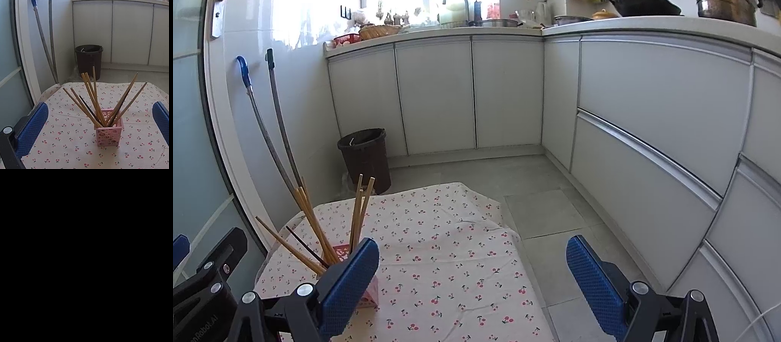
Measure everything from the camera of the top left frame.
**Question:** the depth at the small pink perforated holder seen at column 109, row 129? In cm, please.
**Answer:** That's 32.2 centimetres.

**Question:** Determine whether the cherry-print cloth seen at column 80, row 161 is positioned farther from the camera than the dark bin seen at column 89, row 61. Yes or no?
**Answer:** no

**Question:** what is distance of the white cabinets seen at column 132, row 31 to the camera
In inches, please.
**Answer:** I'd say 43.4 inches.

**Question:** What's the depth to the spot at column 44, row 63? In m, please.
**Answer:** Close to 0.819 metres.

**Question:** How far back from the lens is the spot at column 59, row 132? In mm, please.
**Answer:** The spot at column 59, row 132 sits about 426 millimetres away.

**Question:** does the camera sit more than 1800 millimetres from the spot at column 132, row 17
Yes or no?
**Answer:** no

